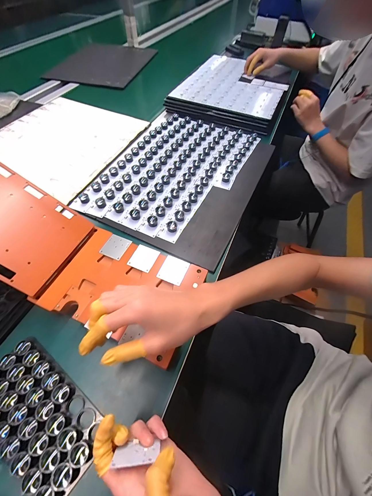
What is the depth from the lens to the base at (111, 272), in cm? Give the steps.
Edge pixels: (35, 299), (168, 365)
Real size parallel to the image plane: about 26.0 cm
Apparent size = sqrt((168 - 35)^2 + (365 - 299)^2) = 148 px
Focal length: about 220 px
Depth = focal length * real size / apparent size = 220 * 26.0 / 148 = 38.6 cm
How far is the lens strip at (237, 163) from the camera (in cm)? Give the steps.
Edge pixels: (253, 133), (219, 188)
Real size parallel to the image plane: about 18.2 cm
Apparent size = sqrt((253 - 219)^2 + (188 - 133)^2) = 65 px
Depth = focal length * real size / apparent size = 220 * 18.2 / 65 = 61.6 cm
